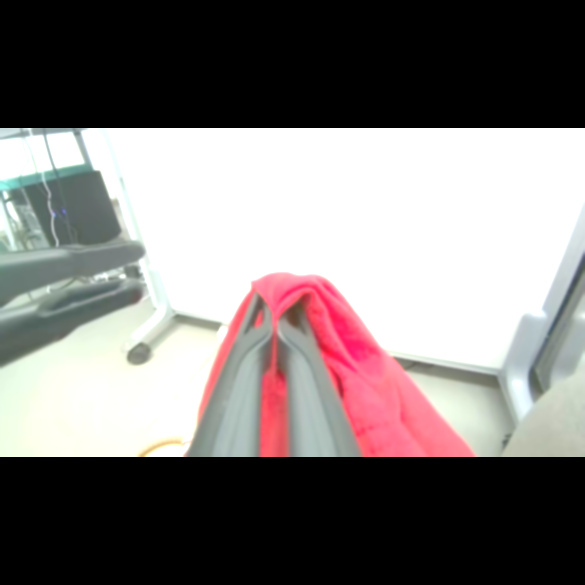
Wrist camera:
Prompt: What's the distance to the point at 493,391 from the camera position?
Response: 25.9 inches

